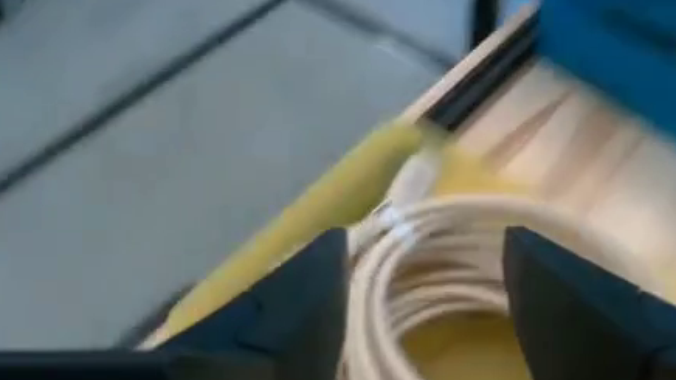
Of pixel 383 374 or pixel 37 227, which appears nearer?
pixel 383 374

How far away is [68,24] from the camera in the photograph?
2130 mm

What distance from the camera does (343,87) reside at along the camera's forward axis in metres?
1.656

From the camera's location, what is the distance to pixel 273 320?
67 millimetres

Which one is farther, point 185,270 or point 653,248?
point 185,270

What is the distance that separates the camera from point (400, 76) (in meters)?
1.643

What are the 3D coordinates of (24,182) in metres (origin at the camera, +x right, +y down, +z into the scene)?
(-0.972, -0.026, 1.645)

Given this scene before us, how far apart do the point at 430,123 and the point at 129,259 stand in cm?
124.0

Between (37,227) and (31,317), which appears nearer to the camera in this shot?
(31,317)

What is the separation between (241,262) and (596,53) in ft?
0.943

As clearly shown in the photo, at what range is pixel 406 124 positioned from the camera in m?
0.303

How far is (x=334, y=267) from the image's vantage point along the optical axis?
0.286 feet

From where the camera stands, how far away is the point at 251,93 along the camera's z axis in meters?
1.709

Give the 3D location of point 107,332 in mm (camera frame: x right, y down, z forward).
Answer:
(-562, 349, 1301)

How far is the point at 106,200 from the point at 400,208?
1.492 m

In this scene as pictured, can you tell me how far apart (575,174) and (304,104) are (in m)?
1.360

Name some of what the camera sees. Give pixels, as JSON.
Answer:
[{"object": "beige coiled cables", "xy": [403, 272]}]

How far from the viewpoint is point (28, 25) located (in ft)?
7.103
